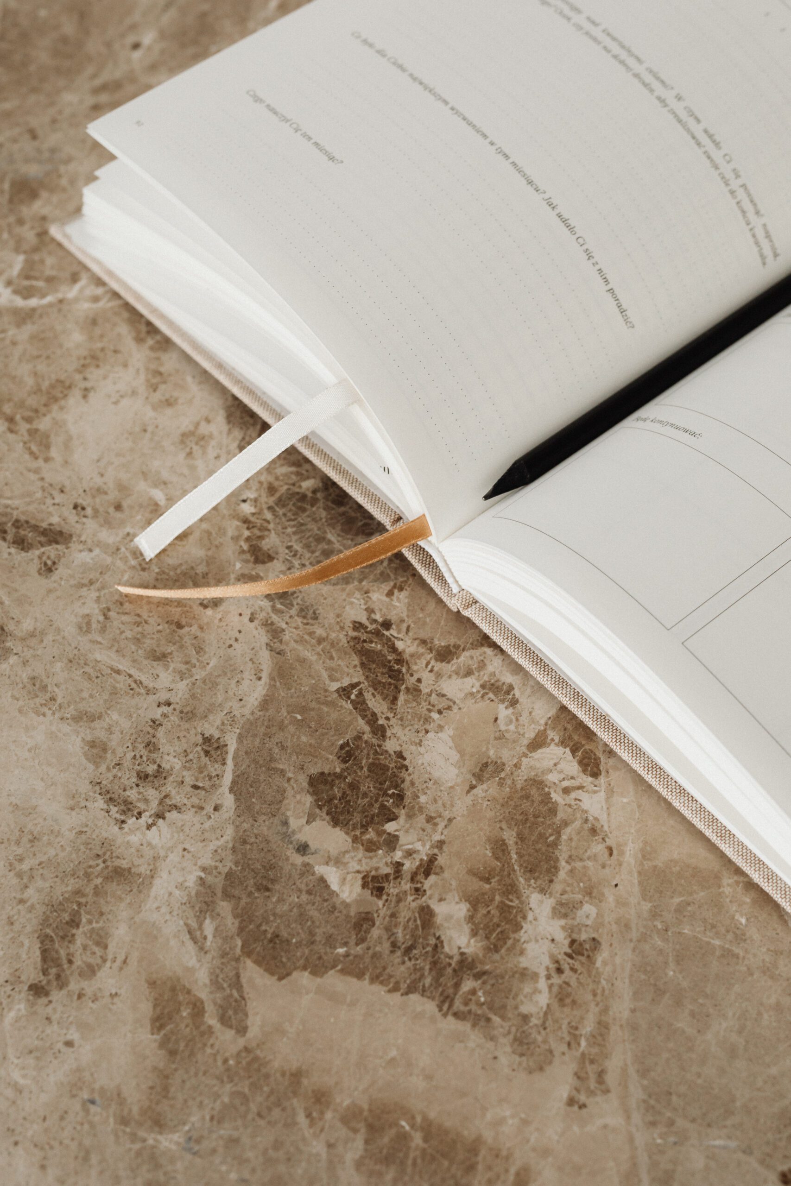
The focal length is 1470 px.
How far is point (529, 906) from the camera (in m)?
0.329
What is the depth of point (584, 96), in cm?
38.2
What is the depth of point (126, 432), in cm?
39.8
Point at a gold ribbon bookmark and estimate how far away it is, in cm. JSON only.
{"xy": [314, 572], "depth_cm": 35.9}
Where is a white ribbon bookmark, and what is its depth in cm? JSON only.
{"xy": [244, 465], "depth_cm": 35.7}
